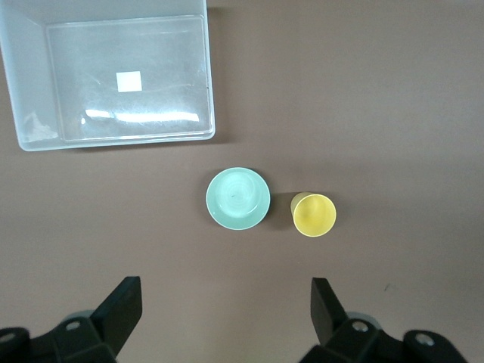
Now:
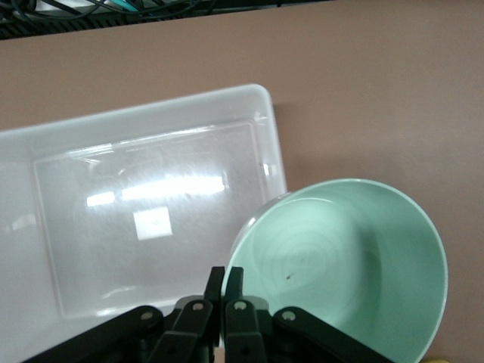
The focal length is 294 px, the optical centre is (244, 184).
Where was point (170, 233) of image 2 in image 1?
[140, 89]
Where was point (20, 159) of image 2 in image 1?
[38, 20]
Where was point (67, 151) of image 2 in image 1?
[71, 22]
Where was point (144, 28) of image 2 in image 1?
out of view
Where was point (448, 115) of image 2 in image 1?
[336, 31]
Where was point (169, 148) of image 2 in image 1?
[144, 29]
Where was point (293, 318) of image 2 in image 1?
on the gripper
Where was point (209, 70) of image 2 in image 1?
out of view
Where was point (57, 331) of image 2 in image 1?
[60, 143]
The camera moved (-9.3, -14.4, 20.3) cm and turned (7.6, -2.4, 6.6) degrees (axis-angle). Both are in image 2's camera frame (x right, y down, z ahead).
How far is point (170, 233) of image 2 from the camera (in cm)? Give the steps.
Match in image 1: (140, 89)
Lens distortion: small
Without the rotation = (140, 89) rotated by (-7.6, 2.4, -6.6) degrees = (149, 143)
Disparity in y = 143 − 233 = -90 px
Pixels from centre = 143 − 184 = -41 px
Depth = (focal length × move down − pixels from centre × move ahead) / disparity = (294 × (-14.4) − (-41) × 20.3) / (-90) = (-4233.6 − (-832.3)) / (-90) = -3401.3 / (-90) = 37.8 cm
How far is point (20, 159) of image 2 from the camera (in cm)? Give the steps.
Match in image 1: (38, 20)
Lens distortion: small
Without the rotation = (38, 20) rotated by (-7.6, 2.4, -6.6) degrees = (53, 93)
Disparity in y = 93 − 159 = -66 px
Pixels from centre = 93 − 184 = -91 px
Depth = (focal length × move down − pixels from centre × move ahead) / disparity = (294 × (-14.4) − (-91) × 20.3) / (-66) = (-4233.6 − (-1847.3)) / (-66) = -2386.3 / (-66) = 36.2 cm
